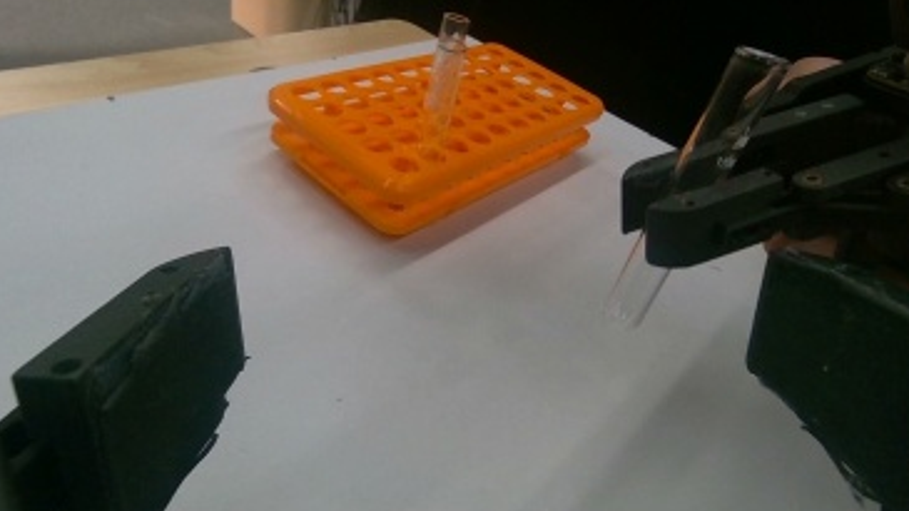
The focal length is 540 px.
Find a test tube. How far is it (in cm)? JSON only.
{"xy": [439, 98], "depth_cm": 28.3}
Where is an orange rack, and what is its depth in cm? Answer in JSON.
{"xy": [347, 128], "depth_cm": 32.8}
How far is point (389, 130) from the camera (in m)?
0.33
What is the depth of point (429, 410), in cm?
24.6
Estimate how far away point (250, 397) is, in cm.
23.0
